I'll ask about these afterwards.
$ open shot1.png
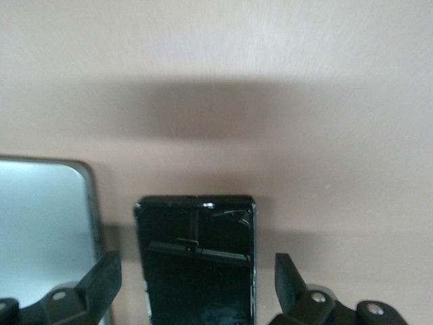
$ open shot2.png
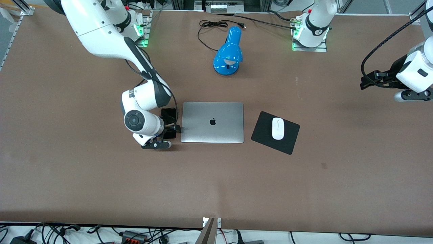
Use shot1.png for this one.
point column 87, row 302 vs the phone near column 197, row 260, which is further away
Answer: the phone near column 197, row 260
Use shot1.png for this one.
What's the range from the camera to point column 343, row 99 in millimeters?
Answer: 132 millimetres
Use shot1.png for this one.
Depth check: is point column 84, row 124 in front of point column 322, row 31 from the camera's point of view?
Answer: no
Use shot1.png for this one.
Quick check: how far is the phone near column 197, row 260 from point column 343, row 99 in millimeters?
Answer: 118 millimetres
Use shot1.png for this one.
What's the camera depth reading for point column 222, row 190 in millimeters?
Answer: 153 millimetres
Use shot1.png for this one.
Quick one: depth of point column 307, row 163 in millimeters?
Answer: 144 millimetres
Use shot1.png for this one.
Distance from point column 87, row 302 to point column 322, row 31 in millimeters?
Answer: 163 millimetres
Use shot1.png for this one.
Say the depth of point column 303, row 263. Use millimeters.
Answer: 163 millimetres
